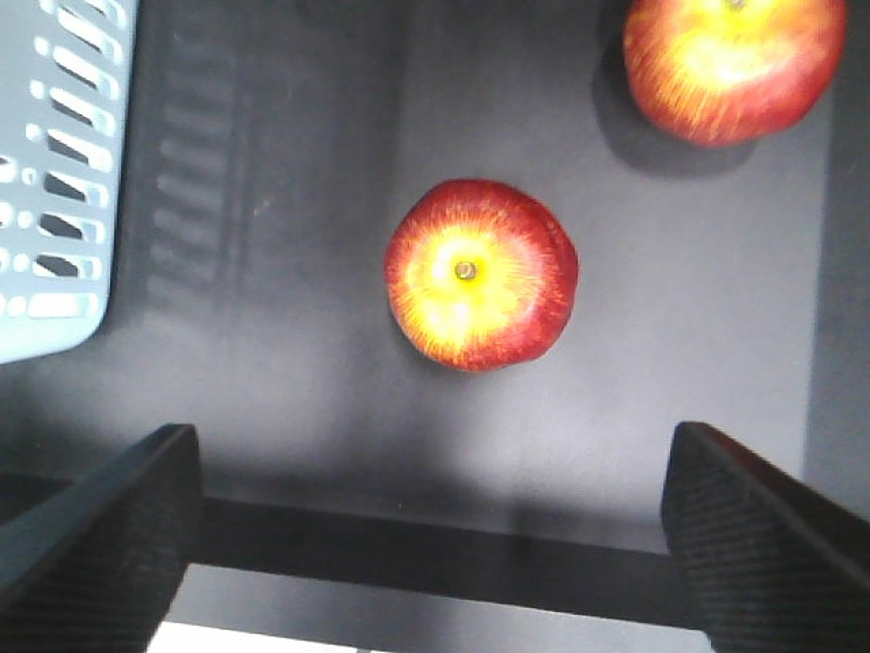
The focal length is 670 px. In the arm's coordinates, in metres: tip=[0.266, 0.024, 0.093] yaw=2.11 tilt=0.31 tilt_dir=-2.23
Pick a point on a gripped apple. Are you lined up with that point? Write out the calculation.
Gripped apple: pixel (481, 265)
Going straight down, the gripper lands at: (470, 363)
Offset right in the image ~ 0.004 m
Offset up in the image ~ 0.035 m
Image right, in the arm's axes = (cos(yaw), sin(yaw)) = (cos(2.11), sin(2.11)) = (-0.513, 0.858)
Image up, in the arm's axes = (-sin(yaw), cos(yaw)) = (-0.858, -0.513)
Move = offset right * image right + offset up * image up = 0.004 * (-0.513, 0.858) + 0.035 * (-0.858, -0.513) = (-0.032, -0.015) m
New position = tip + move = (0.266, 0.024) + (-0.032, -0.015) = (0.234, 0.009) m
Length of the move = sqrt((-0.032)**2 + (-0.015)**2) = 0.035 m
Lined up (within 0.02 m)? 0.035 >= 0.02, so no
